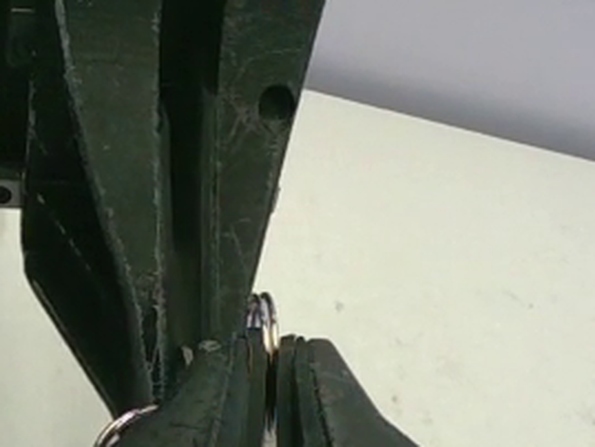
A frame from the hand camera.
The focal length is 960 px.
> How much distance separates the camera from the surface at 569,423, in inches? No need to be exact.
24 in
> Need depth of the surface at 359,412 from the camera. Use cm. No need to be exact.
11 cm
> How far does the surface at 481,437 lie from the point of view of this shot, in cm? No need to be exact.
57 cm
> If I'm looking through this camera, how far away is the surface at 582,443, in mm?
600 mm
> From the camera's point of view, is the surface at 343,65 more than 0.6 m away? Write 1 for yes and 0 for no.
1
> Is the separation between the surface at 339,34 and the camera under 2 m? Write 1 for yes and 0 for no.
1
